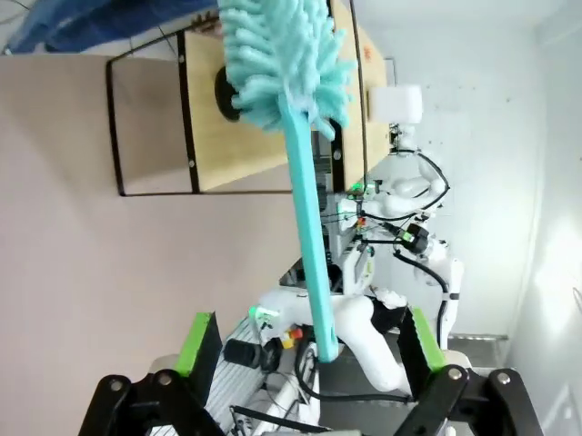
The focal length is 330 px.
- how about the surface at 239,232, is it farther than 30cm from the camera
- Yes
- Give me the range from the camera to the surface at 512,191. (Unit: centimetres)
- The surface at 512,191 sits about 298.1cm away.
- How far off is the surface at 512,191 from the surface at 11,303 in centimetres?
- Roughly 384.0cm.
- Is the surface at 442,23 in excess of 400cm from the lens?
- No
